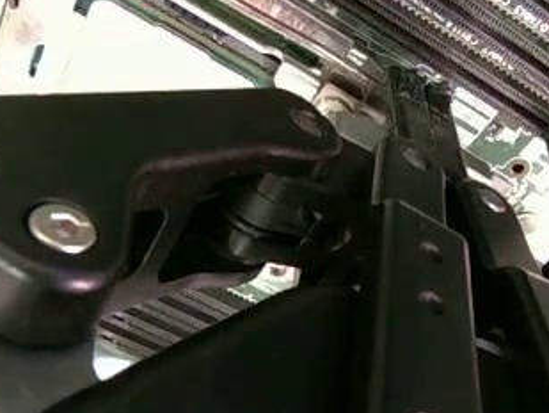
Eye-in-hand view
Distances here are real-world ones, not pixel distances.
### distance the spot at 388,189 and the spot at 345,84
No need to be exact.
I'd say 2 inches.

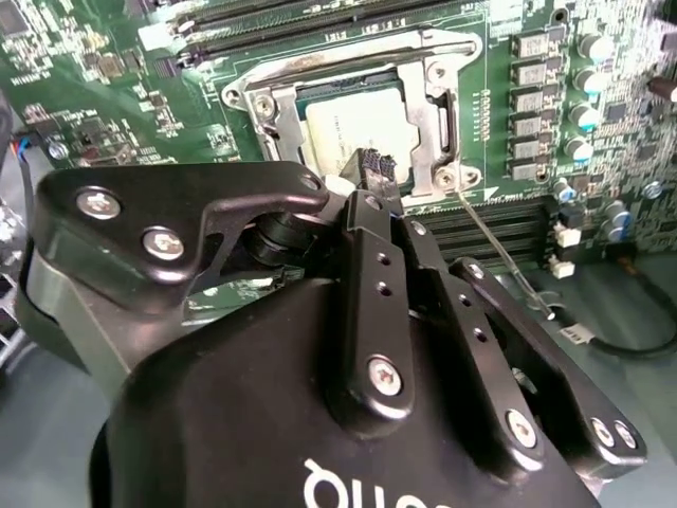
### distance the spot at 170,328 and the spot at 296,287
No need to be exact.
I'd say 1 inch.

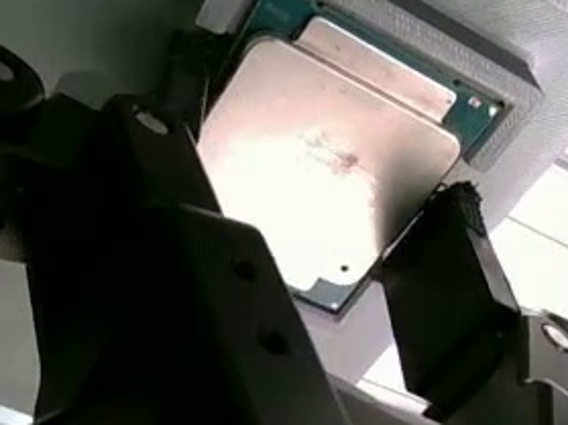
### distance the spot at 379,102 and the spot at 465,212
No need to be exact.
I'd say 1 inch.

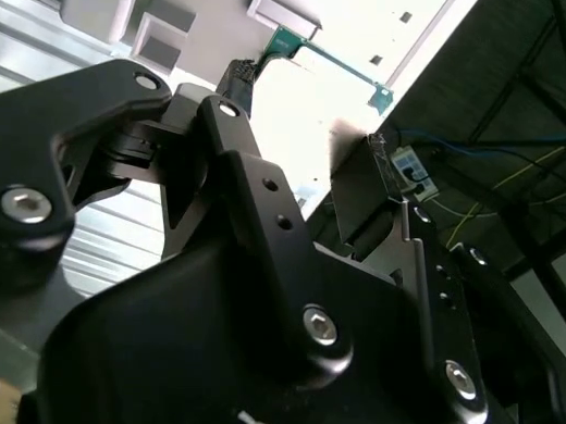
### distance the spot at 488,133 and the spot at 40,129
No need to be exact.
I'd say 57 inches.

